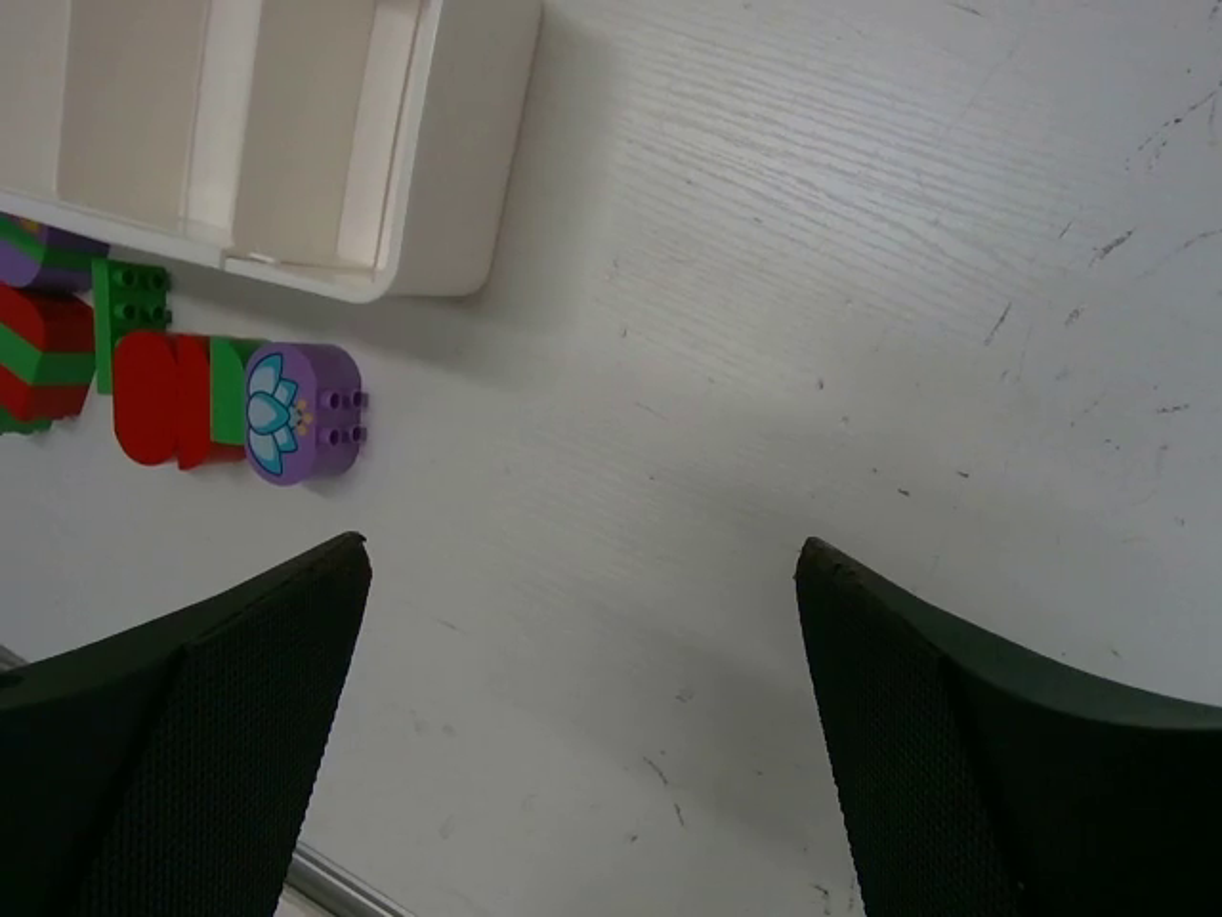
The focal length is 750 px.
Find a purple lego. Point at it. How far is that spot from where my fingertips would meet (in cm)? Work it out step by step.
Where the fingertips would meet: pixel (579, 553), depth ~ 14.9 cm
Purple lego: pixel (308, 400), depth ~ 32.1 cm
Forward = object depth - fingertip depth = 32.1 - 14.9 = 17.2 cm
Right of the fingertips ~ -12.4 cm
Down from the fingertips ~ -4.7 cm
Straight-line distance = sqrt(forward**2 + right**2 + down**2) = sqrt(17.2**2 + (-12.4)**2 + (-4.7)**2) = 21.7 cm
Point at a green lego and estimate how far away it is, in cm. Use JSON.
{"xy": [128, 291], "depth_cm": 35.4}
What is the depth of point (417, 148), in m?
0.228
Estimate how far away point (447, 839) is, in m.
0.370
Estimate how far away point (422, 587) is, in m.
0.354
